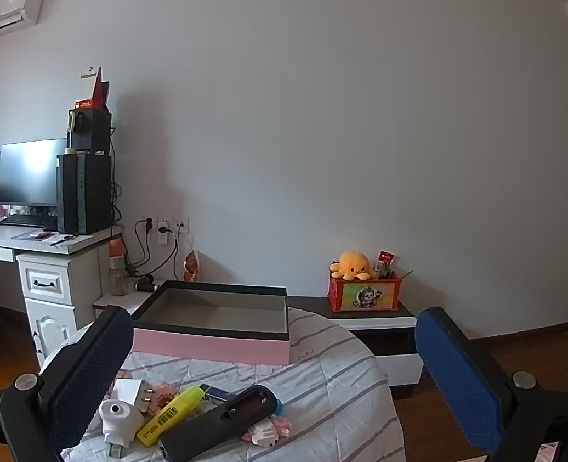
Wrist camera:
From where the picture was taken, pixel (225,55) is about 1.49 m away.
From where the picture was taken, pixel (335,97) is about 1.54 m away.
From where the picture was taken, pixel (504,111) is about 1.58 m away.
